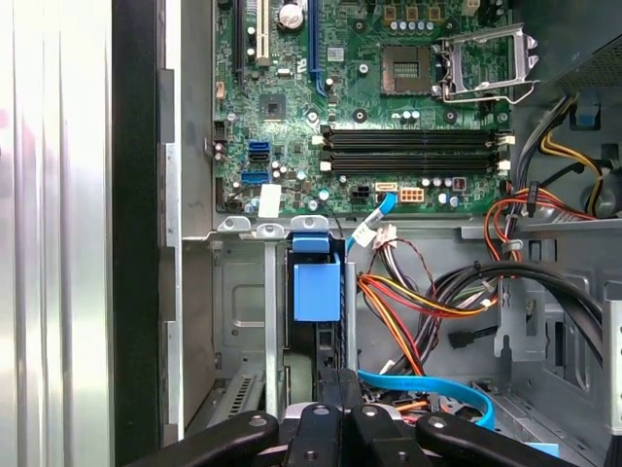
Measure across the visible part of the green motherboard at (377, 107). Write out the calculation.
Actual size: about 24.4 cm
Opposite edges: (215, 107), (508, 107)
Size in the image = 508 - 215 = 293 px
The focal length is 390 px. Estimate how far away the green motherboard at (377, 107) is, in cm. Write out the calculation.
Distance = focal length * actual size / size in the image = 390 * 24.4 / 293 = 32.5 cm
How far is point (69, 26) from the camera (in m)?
0.33
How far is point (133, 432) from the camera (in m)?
0.16
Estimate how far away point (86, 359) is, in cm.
33.3
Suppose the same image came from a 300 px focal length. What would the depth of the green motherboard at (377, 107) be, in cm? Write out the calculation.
Distance = focal length * actual size / size in the image = 300 * 24.4 / 293 = 25.0 cm
